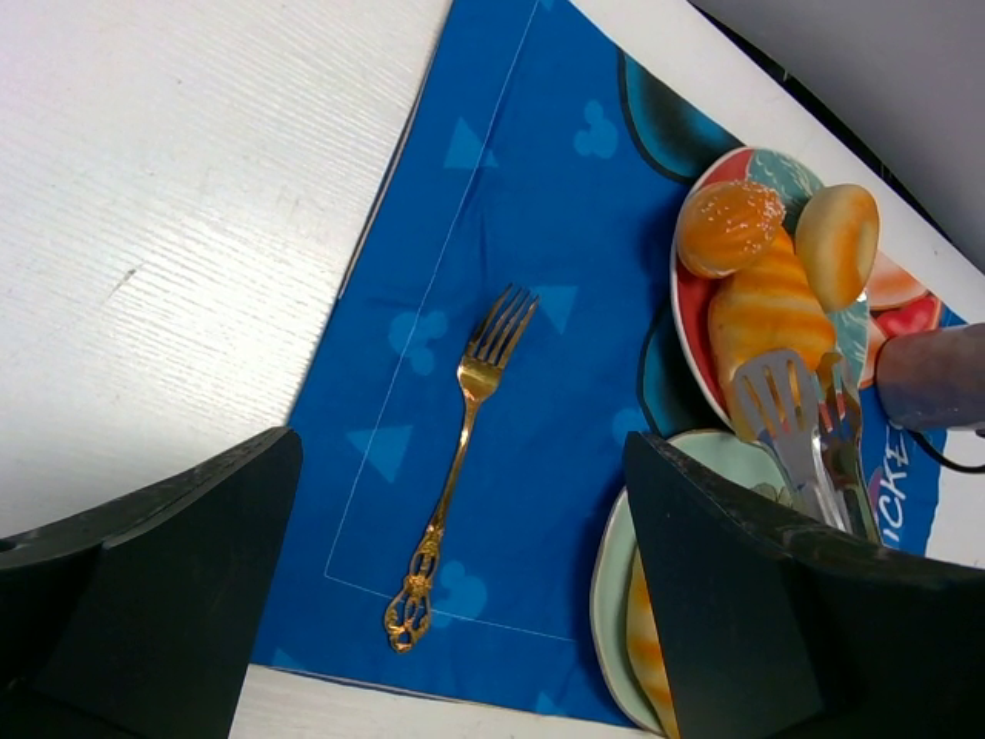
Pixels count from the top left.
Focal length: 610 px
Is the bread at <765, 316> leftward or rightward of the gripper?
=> Right.
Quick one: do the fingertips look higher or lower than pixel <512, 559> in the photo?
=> Higher.
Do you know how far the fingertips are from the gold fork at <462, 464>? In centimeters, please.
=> 18.6 centimeters.
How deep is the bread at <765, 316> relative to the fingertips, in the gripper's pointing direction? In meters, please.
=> 0.185 meters.
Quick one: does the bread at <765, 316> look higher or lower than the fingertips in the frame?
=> Higher.
